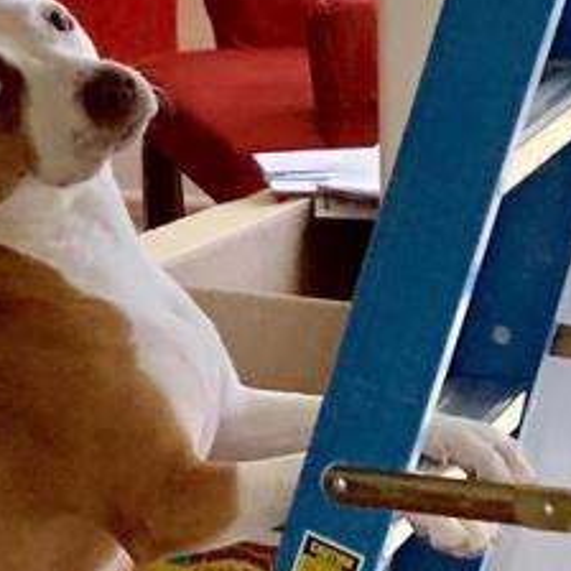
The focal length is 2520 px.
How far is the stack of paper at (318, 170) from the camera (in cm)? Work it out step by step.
Edge pixels: (262, 178), (380, 173)
Real size ≈ 13.7 cm
Size in the image = sqrt((380 - 262)^2 + (178 - 173)^2) = 118 px
Distance from the camera = focal length * real size / size in the image = 2520 * 13.7 / 118 = 292.6 cm
